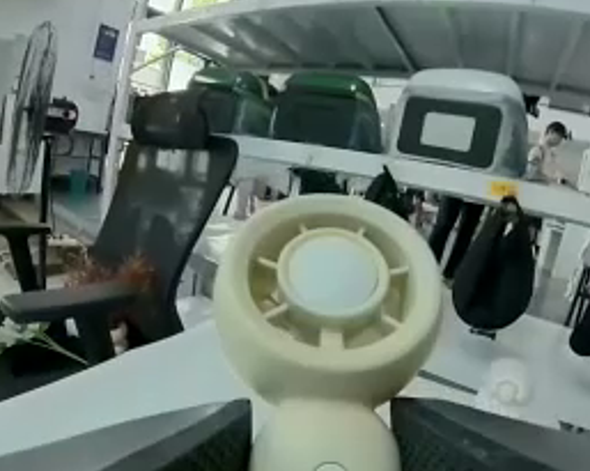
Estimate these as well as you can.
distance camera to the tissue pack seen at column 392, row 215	not in frame
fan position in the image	column 320, row 435
